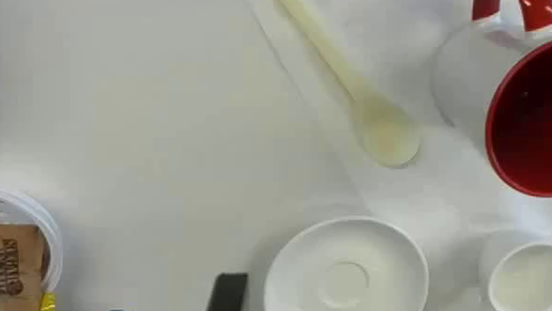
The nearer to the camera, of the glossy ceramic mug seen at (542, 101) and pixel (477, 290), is the glossy ceramic mug seen at (542, 101).
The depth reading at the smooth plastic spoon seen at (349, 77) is 17.6 in.
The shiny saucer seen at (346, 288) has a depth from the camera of 19.7 in.
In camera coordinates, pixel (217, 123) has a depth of 17.7 in.
